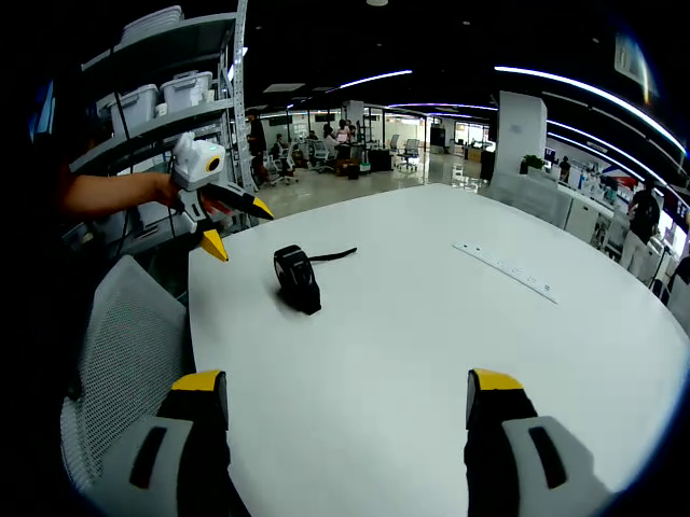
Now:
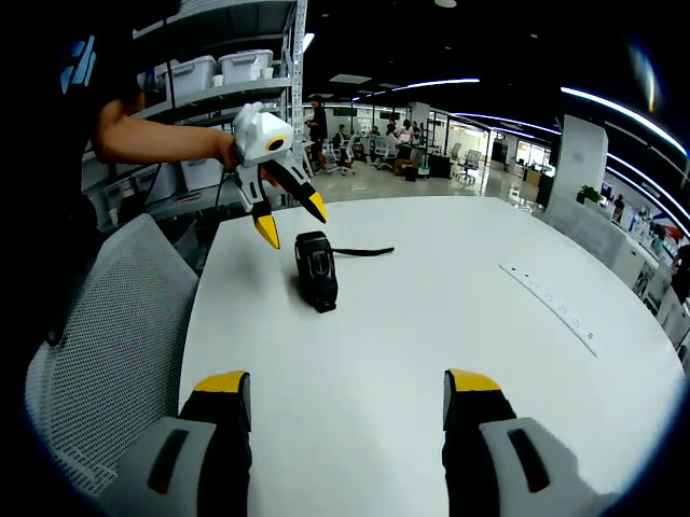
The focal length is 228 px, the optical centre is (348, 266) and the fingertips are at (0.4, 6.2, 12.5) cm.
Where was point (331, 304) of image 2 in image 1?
[317, 305]
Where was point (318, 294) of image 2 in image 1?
[302, 299]
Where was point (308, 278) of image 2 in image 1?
[292, 287]
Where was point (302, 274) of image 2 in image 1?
[284, 284]
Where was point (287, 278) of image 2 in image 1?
[269, 291]
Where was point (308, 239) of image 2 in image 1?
[287, 253]
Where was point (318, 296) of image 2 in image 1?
[303, 301]
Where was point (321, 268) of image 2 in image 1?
[304, 277]
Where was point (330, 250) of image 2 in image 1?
[307, 259]
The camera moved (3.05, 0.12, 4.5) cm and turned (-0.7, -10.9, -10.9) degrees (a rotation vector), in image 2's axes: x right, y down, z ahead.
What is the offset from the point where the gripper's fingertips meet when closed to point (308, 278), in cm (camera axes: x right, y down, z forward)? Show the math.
In image 1: (292, 287)
Lens distortion: small
Corrected for the turn = (292, 287) rotated by (0.7, 10.9, 10.9) degrees = (334, 277)
Parallax in x = 334 − 308 = 26 px
Pixels from centre = 334 − 348 = -14 px
Depth = (focal length × move right − pixels from centre × move ahead) / parallax = (228 × 3.05 − (-14) × 4.5) / 26 = (695.4 − (-63)) / 26 = 758.4 / 26 = 29.2 cm
Right of the camera = (x − centre x) × depth / focal length = (308 − 348) × 29.2 / 228 = -5.1 cm
Down from the camera = (y − centre y) × depth / focal length = (278 − 266) × 29.2 / 228 = 1.5 cm
From the fingertips = (right, down, depth) − fingertips = (-5.1, 1.5, 29.2) − (0.4, 6.2, 12.5) = (-5.5, -4.7, 16.7) cm
Between the fingers? no
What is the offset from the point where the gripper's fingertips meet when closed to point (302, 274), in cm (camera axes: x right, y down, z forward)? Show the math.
In image 1: (284, 284)
Lens distortion: small
Corrected for the turn = (284, 284) rotated by (0.7, 10.9, 10.9) degrees = (327, 273)
Parallax in x = 327 − 302 = 25 px
Pixels from centre = 327 − 348 = -21 px
Depth = (focal length × move right − pixels from centre × move ahead) / parallax = (228 × 3.05 − (-21) × 4.5) / 25 = (695.4 − (-94.5)) / 25 = 789.9 / 25 = 31.6 cm
Right of the camera = (x − centre x) × depth / focal length = (302 − 348) × 31.6 / 228 = -6.4 cm
Down from the camera = (y − centre y) × depth / focal length = (274 − 266) × 31.6 / 228 = 1.1 cm
From the fingertips = (right, down, depth) − fingertips = (-6.4, 1.1, 31.6) − (0.4, 6.2, 12.5) = (-6.8, -5.1, 19.1) cm
Between the fingers? no
